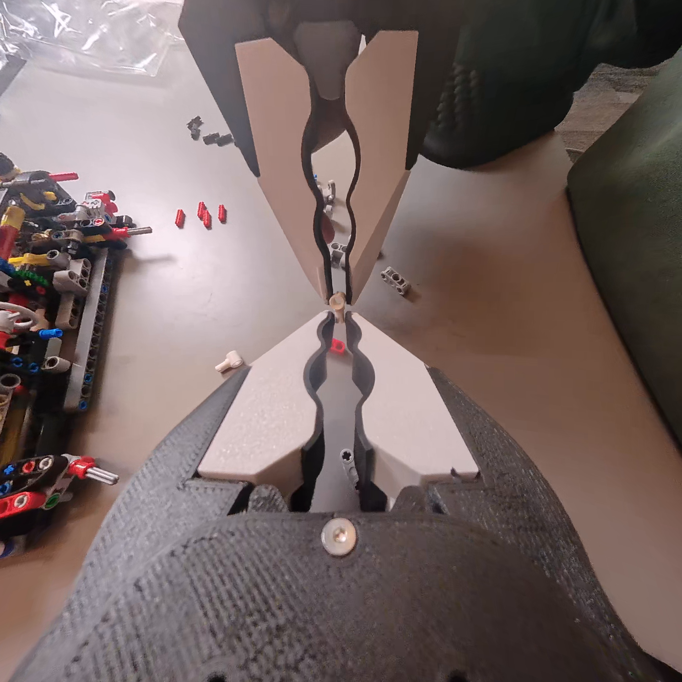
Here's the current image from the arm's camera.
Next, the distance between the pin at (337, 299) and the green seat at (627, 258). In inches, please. 7.7 in
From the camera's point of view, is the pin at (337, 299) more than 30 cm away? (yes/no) no
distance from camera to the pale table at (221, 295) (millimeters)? 204 mm
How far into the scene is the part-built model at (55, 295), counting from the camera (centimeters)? 18.6 cm
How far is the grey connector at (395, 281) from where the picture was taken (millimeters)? 201 mm
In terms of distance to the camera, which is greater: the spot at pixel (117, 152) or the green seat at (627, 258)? the spot at pixel (117, 152)
